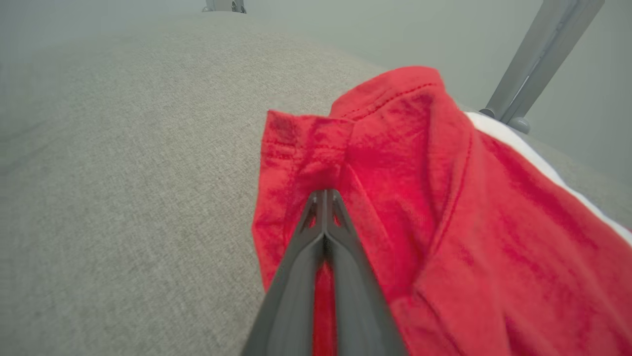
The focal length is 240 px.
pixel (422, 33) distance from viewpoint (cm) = 48
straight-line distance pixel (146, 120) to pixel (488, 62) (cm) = 53
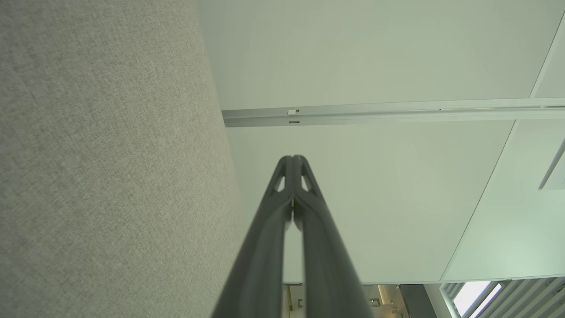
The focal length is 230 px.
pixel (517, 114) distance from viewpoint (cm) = 65
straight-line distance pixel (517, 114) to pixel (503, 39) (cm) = 25
